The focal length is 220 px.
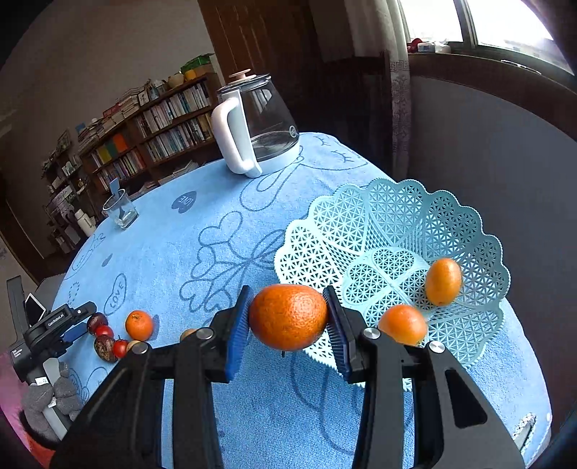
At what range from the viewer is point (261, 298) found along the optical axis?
0.099 meters

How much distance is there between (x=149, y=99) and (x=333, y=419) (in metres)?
2.029

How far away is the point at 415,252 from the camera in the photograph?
0.217 m

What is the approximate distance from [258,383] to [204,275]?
0.511 feet

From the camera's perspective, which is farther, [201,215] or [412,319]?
[201,215]

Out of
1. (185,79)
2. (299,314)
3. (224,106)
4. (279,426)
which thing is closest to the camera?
(299,314)

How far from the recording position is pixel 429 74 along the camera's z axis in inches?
21.89

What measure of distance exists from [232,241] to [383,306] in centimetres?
20.9

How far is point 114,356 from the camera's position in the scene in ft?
0.627

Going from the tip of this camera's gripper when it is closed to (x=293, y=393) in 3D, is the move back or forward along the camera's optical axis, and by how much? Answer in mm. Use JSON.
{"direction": "forward", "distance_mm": 22}

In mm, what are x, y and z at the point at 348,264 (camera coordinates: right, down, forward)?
(68, 31, 231)

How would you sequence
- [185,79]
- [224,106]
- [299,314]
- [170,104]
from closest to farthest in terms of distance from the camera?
[299,314] → [224,106] → [185,79] → [170,104]

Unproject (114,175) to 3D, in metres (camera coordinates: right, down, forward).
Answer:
(-1.742, -0.620, 1.685)

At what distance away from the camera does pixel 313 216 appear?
0.230 m

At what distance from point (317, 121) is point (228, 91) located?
158.9 centimetres

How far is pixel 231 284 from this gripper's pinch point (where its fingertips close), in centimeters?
13.7

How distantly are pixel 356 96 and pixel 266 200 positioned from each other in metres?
1.015

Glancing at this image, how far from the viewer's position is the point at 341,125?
1.271m

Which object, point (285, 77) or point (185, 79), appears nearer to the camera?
point (185, 79)

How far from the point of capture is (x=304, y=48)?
124.7 cm

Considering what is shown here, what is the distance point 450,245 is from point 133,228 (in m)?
0.563

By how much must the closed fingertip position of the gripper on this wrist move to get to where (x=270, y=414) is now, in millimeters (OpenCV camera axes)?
(-14, 113, 12)

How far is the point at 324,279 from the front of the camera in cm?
21.5

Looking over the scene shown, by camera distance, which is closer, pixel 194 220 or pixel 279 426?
pixel 279 426

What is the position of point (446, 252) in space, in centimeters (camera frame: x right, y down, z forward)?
(17.1, 1.7, 19.1)

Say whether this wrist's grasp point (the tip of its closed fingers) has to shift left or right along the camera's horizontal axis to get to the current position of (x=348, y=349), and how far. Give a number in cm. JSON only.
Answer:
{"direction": "right", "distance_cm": 2.1}

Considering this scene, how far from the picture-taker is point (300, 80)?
4.748ft
